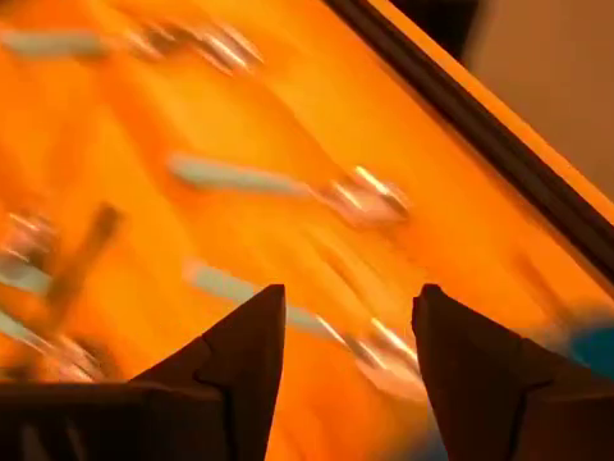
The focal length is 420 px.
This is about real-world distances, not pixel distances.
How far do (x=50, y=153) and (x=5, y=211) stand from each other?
0.215 ft

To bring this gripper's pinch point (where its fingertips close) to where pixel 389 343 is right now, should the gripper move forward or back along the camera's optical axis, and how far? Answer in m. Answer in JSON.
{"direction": "forward", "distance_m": 0.178}

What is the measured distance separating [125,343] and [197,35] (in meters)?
0.295

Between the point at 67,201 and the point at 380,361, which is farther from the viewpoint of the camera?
the point at 67,201

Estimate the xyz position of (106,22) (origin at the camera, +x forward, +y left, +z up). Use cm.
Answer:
(43.1, 20.9, 21.7)

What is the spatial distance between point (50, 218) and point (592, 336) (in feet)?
1.413

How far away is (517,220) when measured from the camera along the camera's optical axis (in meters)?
0.301

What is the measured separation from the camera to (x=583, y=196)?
0.951 feet

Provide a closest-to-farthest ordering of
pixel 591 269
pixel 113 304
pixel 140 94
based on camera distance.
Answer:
pixel 591 269
pixel 113 304
pixel 140 94

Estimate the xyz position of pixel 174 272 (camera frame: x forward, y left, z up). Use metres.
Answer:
(0.329, 0.105, -0.033)

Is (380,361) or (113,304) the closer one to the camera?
(380,361)

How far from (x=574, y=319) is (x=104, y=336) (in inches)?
13.41

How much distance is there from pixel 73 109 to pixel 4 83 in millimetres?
95

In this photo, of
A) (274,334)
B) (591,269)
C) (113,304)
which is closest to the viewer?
(274,334)

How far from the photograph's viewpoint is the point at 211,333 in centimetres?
7.6

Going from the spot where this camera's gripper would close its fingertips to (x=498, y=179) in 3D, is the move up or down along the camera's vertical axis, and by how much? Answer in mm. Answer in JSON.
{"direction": "up", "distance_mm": 57}

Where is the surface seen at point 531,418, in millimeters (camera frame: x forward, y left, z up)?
(57, -31, -26)

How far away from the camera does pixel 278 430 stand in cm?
28.1

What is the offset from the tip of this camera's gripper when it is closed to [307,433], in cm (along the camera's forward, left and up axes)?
(16.8, 1.1, -11.7)

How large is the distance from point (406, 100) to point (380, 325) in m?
0.188

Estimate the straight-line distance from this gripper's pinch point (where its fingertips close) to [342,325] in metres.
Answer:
0.194

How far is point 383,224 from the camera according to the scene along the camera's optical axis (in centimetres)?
31.6

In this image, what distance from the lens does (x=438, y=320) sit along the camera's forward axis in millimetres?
87

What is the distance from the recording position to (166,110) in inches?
15.02

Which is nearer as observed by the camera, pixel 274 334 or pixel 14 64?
pixel 274 334

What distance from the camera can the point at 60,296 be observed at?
0.336m

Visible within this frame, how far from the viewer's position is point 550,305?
27.9cm
